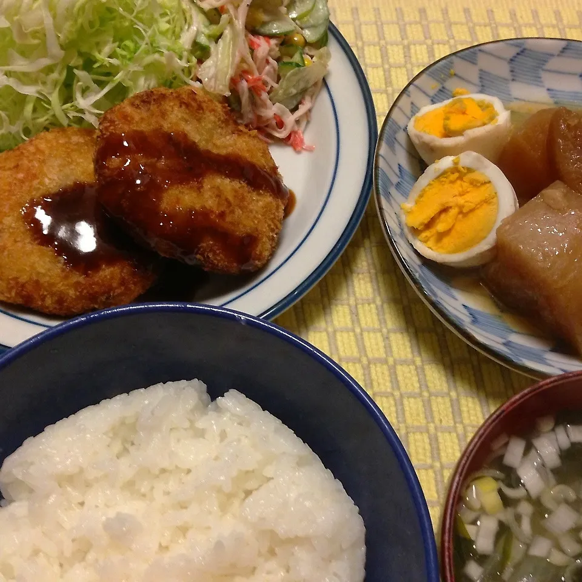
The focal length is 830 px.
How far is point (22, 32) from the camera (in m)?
0.356
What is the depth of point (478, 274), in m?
0.360
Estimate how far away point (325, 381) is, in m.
0.260
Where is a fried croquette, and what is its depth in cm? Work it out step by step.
Pixel: (190, 179)
Opposite edges: (110, 110), (273, 250)
Size in the image = √((273 − 110)² + (250 − 110)²) = 215 px
Physical size ≈ 8.6 cm
Distance from the camera = focal length × physical size ÷ size in the image = 830 × 8.6 ÷ 215 = 33.2 cm
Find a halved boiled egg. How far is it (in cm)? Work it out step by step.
Pixel: (458, 210)
Opposite edges: (425, 256), (491, 162)
Size in the image = √((491 − 425)² + (256 − 162)²) = 115 px
Physical size ≈ 4.8 cm
Distance from the camera = focal length × physical size ÷ size in the image = 830 × 4.8 ÷ 115 = 34.6 cm
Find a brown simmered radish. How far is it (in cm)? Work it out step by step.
Pixel: (528, 157)
Opposite edges: (520, 205), (538, 111)
Size in the image = √((538 − 520)² + (205 − 111)²) = 96 px
Physical size ≈ 4.3 cm
Distance from the camera = focal length × physical size ÷ size in the image = 830 × 4.3 ÷ 96 = 37.2 cm
